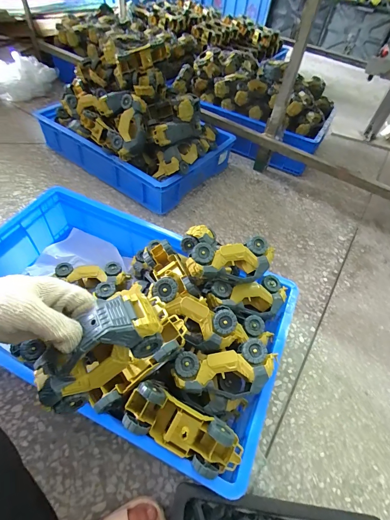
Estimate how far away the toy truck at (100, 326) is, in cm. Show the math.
Opposite edges: (38, 394), (155, 309)
True size ≈ 16.3 cm
Size in pixels = √((155 - 38)² + (394 - 309)²) = 145 px
Focal length ≈ 290 px
Depth = focal length · true size / size in pixels = 290 · 16.3 / 145 = 32.6 cm
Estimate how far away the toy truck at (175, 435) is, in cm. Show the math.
Opposite edges: (129, 396), (240, 463)
True size ≈ 18.2 cm
Size in pixels = √((240 - 129)² + (463 - 396)²) = 130 px
Depth = focal length · true size / size in pixels = 290 · 18.2 / 130 = 40.6 cm
